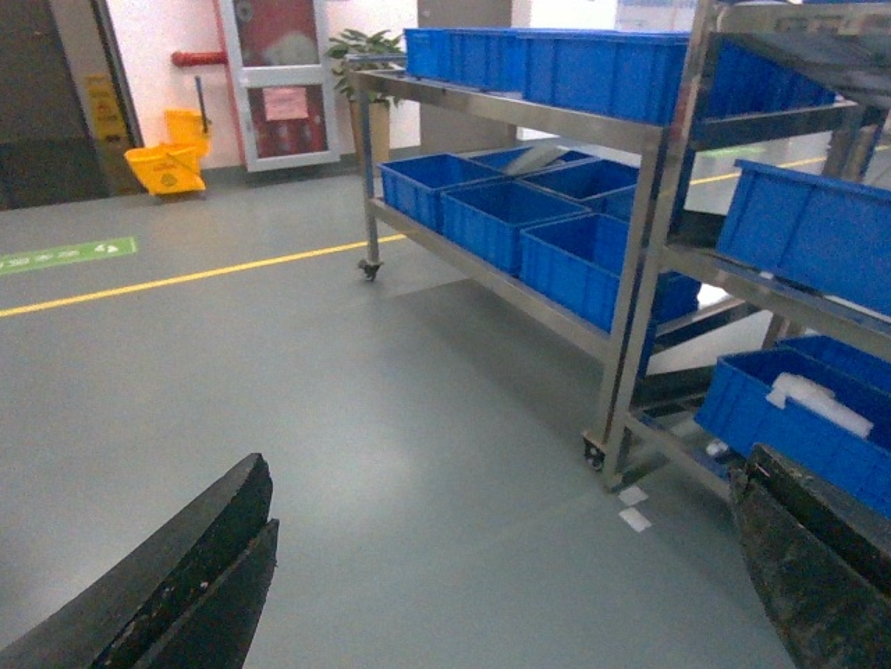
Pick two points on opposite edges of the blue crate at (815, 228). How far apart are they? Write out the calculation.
Physical span ≈ 17.1 cm
Edges: (802, 283), (827, 179)
Span in the image = sqrt((827 - 802)^2 + (283 - 179)^2) = 107 px
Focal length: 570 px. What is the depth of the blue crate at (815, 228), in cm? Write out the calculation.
Depth = focal length * physical span / span in the image = 570 * 17.1 / 107 = 91.1 cm
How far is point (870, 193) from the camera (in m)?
0.83
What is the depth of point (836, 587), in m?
0.07
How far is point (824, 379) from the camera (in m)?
1.31
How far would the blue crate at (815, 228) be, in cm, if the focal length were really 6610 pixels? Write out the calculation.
Depth = focal length * physical span / span in the image = 6610 * 17.1 / 107 = 1056.4 cm
